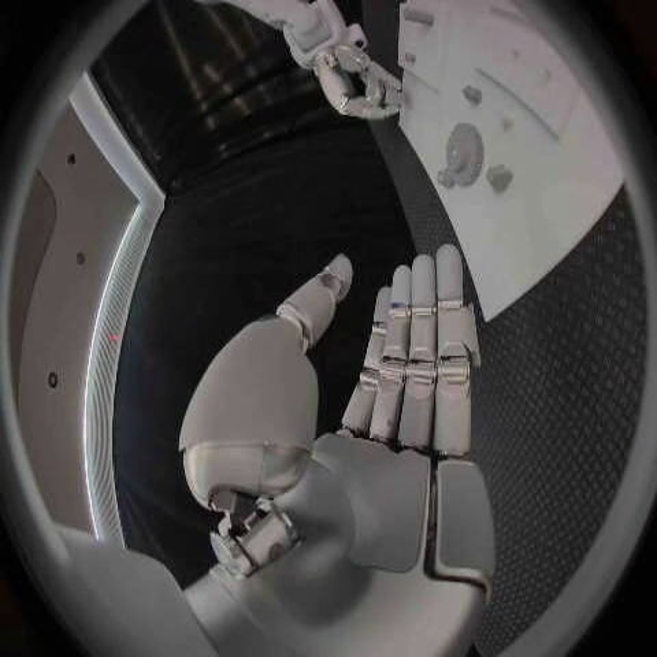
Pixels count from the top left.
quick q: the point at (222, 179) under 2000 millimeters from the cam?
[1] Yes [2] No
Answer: 1
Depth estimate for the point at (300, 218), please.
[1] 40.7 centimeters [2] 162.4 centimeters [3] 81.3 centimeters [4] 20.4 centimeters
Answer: 3
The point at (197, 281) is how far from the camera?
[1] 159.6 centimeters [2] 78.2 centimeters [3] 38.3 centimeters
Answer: 2
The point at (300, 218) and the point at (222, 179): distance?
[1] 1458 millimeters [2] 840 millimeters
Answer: 2
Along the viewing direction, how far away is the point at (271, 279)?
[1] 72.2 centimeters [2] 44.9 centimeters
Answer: 1
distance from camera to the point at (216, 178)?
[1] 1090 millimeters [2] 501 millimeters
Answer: 1
